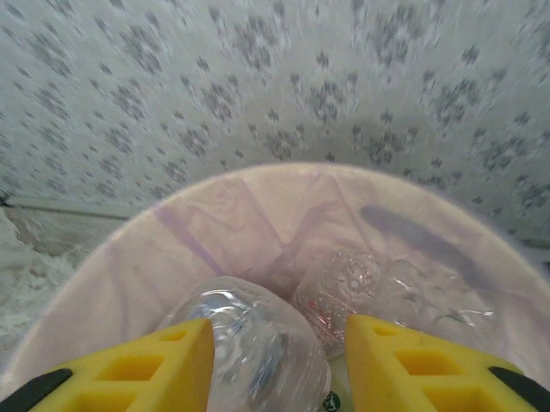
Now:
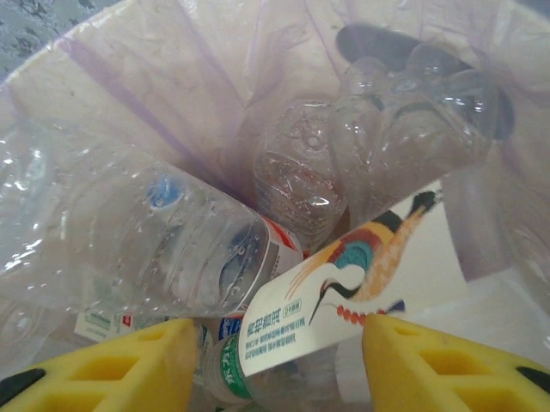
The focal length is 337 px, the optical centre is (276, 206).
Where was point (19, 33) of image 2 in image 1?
[114, 126]
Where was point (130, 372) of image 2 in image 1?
on the gripper
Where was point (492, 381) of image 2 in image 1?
on the gripper
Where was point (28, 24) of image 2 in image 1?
[125, 122]
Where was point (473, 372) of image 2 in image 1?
on the gripper
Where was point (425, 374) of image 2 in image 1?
on the gripper
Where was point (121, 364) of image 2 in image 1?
on the gripper
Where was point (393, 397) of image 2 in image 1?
on the gripper
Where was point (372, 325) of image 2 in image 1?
on the gripper
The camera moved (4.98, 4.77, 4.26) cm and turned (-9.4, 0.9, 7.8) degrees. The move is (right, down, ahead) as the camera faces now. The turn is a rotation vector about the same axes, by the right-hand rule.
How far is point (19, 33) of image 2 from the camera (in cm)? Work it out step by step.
Match in image 1: (114, 126)
Lens distortion: small
With the camera's turn undone = (114, 126) rotated by (9.4, -0.9, -7.8) degrees = (85, 89)
Shift in x = 85 - 19 = 66 px
Pixels from centre = 85 - 276 = -191 px
Depth = (focal length * move right - pixels from centre * move ahead) / shift = (337 * 4.98 - (-191) * 4.26) / 66 = (1678.26 - (-813.66)) / 66 = 2491.92 / 66 = 37.8 cm
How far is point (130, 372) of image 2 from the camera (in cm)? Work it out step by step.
Match in image 1: it moves with the camera, so can't triangulate
Depth: about 6.3 cm
